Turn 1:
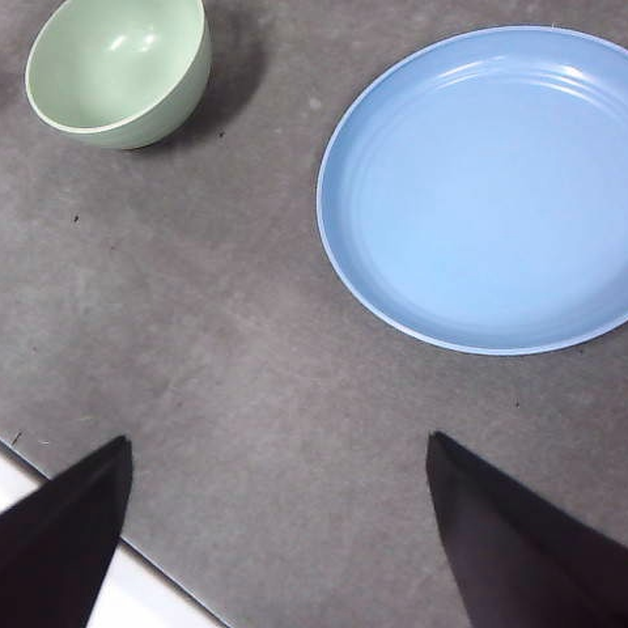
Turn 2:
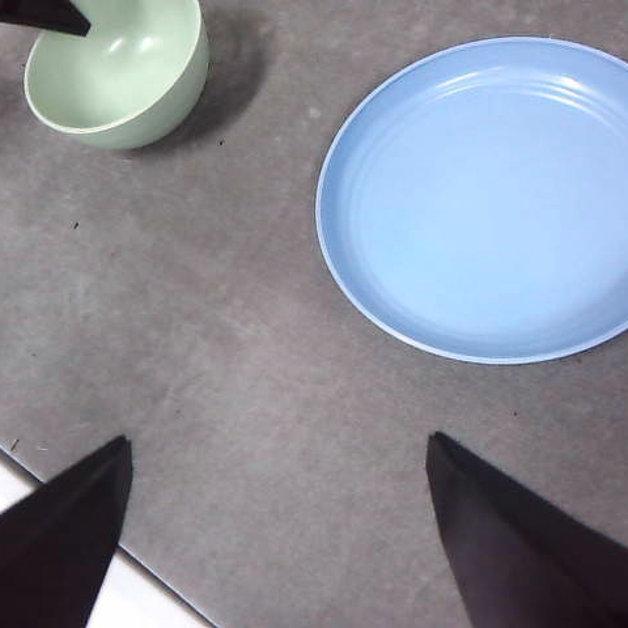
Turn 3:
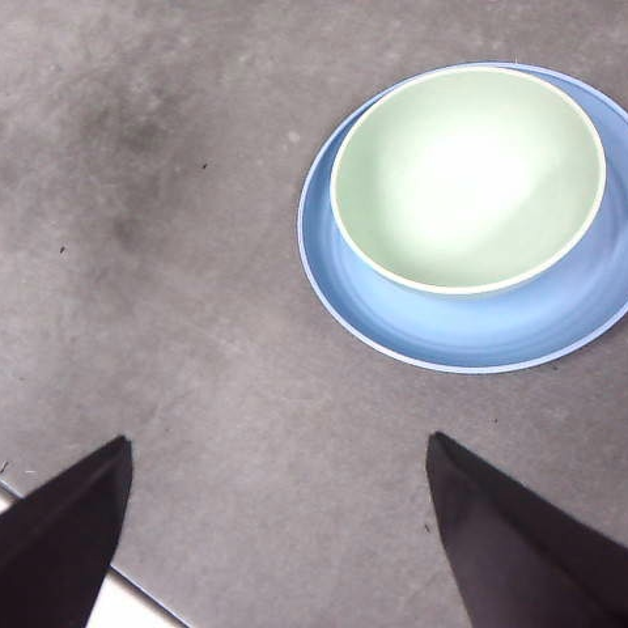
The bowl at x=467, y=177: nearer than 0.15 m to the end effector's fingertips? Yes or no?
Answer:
No.
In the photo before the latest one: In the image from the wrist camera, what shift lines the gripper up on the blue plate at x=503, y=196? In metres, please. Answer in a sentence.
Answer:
Before approaching the blue plate at x=503, y=196, the arm must first move 0.130 m right and 0.010 m up.
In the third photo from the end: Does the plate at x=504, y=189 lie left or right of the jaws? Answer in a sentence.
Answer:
To line up with the plate at x=504, y=189, the gripper must shift right.
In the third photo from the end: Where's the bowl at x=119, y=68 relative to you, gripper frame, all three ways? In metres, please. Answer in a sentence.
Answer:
To touch the bowl at x=119, y=68, the robot must shift its gripper 0.121 m left, 0.082 m up and 0.384 m forward.
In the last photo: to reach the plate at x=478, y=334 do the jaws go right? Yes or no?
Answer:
Yes.
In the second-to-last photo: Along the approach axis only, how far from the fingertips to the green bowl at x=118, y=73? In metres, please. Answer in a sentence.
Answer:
The green bowl at x=118, y=73 lies ahead of the gripper tips, along the gripper axis, by 0.378 m.
